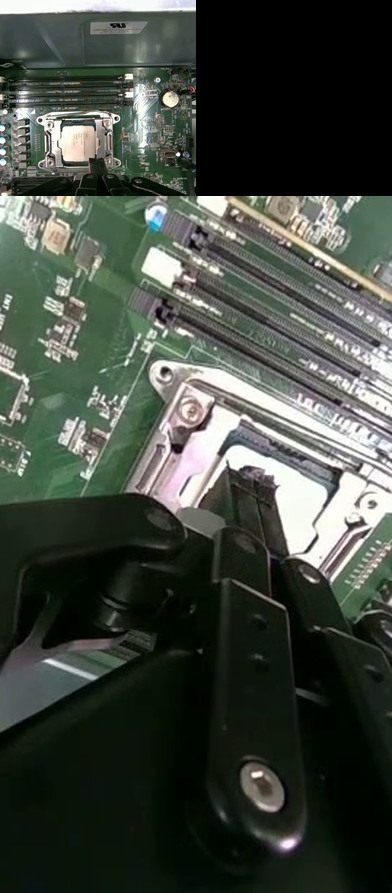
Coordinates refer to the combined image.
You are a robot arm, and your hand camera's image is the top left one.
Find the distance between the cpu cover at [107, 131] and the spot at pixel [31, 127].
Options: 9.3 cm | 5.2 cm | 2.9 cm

9.3 cm

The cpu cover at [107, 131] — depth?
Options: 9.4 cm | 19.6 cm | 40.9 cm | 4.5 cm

19.6 cm

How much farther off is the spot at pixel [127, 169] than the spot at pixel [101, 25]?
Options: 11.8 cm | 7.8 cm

11.8 cm

